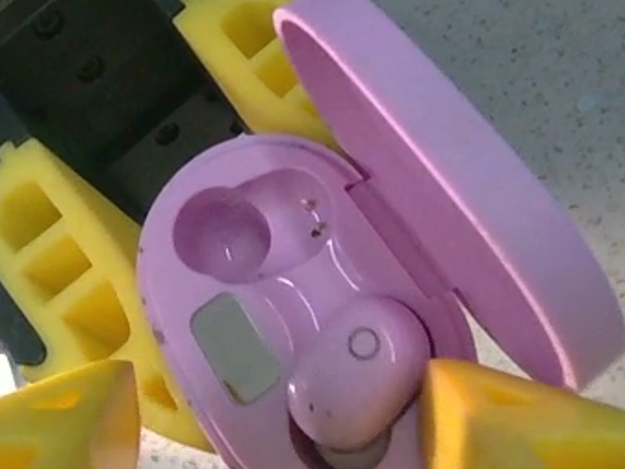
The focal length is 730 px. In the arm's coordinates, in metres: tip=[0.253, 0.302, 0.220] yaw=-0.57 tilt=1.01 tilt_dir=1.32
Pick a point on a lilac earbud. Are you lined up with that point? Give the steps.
Lilac earbud: at (351, 384)
Going straight down, the gripper lands at: (293, 400)
Error right in the image ≈ 0.008 m
Error up in the image ≈ 0.001 m
Image right, in the arm's axes = (cos(yaw), sin(yaw)) = (cos(-0.57), sin(-0.57)) = (0.842, -0.540)
Image up, in the arm's axes = (-sin(yaw), cos(yaw)) = (0.540, 0.842)
Move = error right × image right + error up × image up = 0.008 × (0.842, -0.540) + 0.001 × (0.540, 0.842) = (0.007, -0.003) m
Goal = tip + move = (0.253, 0.302) + (0.007, -0.003) = (0.260, 0.299) m
Length of the move = √(0.007² + (-0.003)²) = 0.008 m
Lined up (within 0.02 m)? 0.008 < 0.02, so yes
